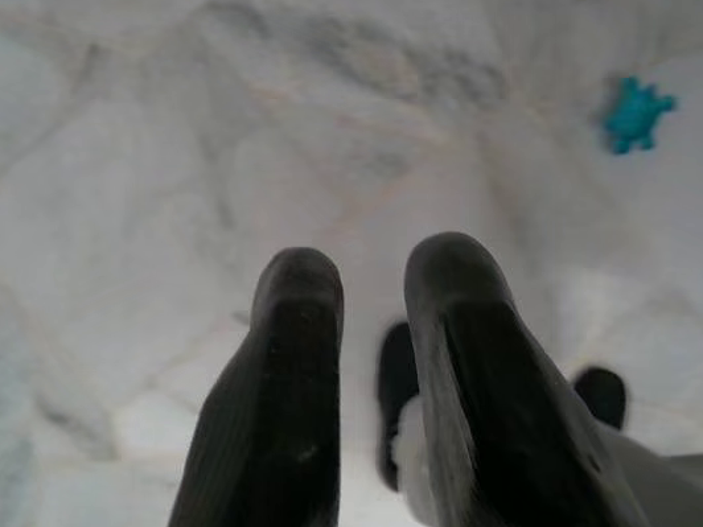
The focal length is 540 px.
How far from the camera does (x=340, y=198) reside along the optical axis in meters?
0.640

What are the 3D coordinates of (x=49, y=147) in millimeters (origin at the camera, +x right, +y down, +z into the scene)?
(-365, -140, 635)

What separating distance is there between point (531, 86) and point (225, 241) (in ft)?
1.349

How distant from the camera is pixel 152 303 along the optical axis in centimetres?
63.8

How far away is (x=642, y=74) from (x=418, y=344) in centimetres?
69.6

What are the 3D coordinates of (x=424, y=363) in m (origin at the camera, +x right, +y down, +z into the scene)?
(0.011, 0.015, 0.081)

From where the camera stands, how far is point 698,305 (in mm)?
657

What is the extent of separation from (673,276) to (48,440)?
0.774m

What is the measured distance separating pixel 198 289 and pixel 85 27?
0.349m

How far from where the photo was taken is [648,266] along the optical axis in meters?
0.653

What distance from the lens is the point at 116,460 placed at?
63.7 cm

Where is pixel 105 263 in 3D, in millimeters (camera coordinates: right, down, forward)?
(-295, 0, 637)

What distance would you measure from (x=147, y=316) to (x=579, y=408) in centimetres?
63.4

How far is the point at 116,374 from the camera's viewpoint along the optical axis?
637 mm

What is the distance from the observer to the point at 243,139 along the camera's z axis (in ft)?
2.091

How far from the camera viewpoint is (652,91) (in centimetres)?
63.2

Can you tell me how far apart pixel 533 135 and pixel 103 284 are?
544 millimetres

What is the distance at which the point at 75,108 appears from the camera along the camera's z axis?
25.01 inches
